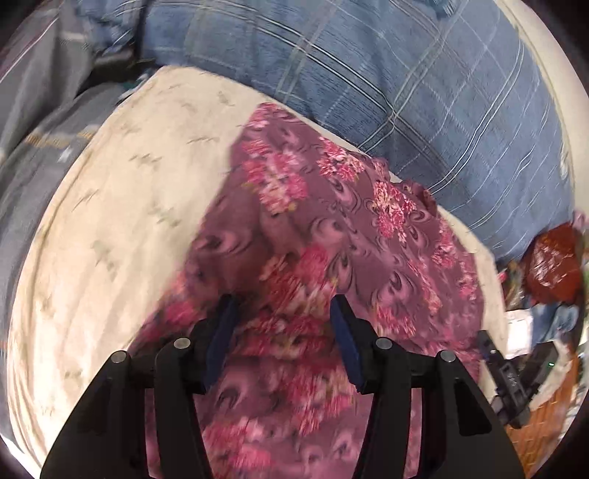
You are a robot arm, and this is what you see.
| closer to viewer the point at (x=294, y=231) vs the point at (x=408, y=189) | point at (x=294, y=231) |
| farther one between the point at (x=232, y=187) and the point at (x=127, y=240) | point at (x=232, y=187) |
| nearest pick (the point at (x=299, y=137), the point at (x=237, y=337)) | point at (x=237, y=337) |
